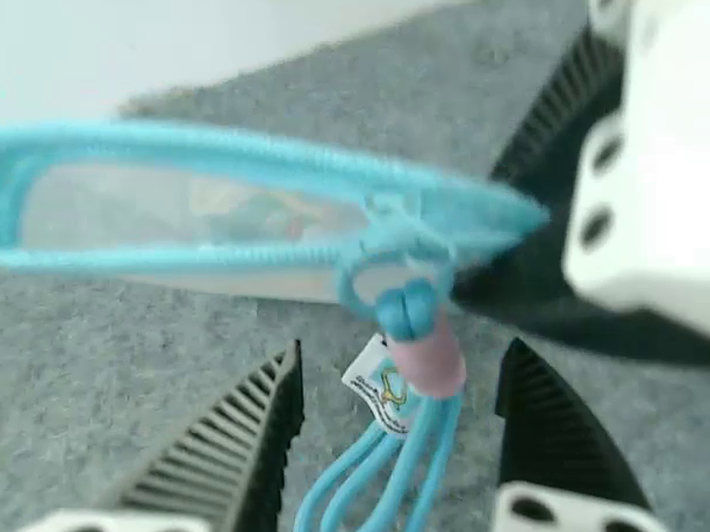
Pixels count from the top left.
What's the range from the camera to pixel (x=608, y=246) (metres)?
approx. 0.069 metres
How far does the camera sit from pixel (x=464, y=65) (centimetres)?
approx. 31.0 centimetres
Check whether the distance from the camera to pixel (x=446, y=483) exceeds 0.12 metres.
yes
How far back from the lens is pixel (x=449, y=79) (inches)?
approx. 12.0 inches
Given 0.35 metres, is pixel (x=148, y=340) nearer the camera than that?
yes
